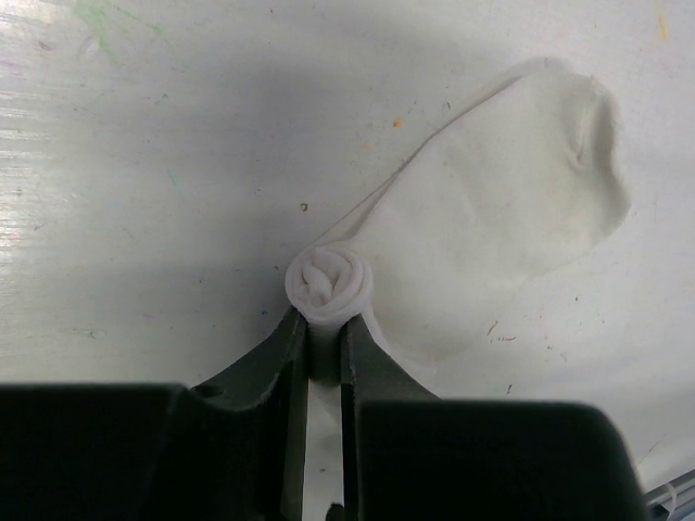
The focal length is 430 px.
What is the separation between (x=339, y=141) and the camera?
0.460 ft

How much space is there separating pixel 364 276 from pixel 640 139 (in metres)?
0.17

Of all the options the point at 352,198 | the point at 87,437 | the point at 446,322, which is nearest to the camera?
the point at 87,437

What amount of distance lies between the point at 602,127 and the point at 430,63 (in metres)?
0.09

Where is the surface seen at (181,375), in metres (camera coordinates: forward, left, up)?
(0.146, 0.057, -0.039)

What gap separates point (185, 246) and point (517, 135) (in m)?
0.13

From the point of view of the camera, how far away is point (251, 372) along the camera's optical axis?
0.09 metres

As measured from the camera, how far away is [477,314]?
7.89 inches

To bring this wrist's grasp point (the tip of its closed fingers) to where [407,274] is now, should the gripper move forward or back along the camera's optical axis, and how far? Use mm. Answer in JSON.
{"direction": "forward", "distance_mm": 22}

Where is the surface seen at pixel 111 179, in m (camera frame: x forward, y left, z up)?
(0.115, 0.064, 0.023)

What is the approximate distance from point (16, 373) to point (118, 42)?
97 millimetres

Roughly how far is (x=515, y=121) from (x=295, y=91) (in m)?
0.09

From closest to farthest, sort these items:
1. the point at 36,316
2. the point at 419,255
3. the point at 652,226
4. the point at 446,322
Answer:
the point at 36,316, the point at 419,255, the point at 446,322, the point at 652,226

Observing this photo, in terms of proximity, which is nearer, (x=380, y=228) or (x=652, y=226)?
(x=380, y=228)

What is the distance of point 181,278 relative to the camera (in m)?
0.13

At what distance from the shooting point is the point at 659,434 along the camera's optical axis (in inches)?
15.11

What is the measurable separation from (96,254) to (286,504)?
8.6cm

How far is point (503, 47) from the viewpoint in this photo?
0.510 ft

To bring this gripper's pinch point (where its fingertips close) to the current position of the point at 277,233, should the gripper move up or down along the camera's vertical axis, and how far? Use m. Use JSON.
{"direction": "up", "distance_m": 0.028}

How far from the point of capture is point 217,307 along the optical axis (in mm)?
143

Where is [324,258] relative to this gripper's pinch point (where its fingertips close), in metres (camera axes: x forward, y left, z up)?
(-0.004, 0.002, 0.019)

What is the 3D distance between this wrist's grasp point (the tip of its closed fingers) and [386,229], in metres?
0.04

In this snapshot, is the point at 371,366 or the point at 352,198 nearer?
the point at 371,366

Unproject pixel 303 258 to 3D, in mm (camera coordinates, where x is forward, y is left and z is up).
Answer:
(147, 15, 2)

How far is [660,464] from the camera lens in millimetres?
415

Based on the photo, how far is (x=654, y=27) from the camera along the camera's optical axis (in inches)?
7.36

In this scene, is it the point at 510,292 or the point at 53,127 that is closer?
the point at 53,127
